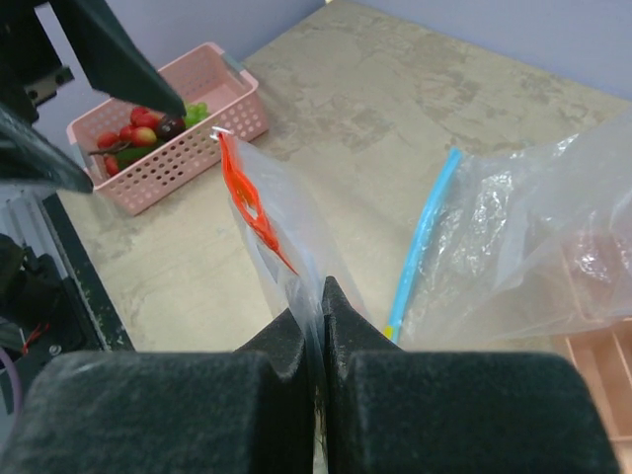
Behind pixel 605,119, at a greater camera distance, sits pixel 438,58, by 14.4 centimetres.
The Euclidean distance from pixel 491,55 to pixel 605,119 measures 21.0 centimetres.
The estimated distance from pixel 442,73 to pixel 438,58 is 4.1 centimetres.
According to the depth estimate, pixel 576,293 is 31.8 centimetres from the camera.
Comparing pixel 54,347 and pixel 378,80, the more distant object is pixel 378,80.
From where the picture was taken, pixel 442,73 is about 63.0 centimetres away.
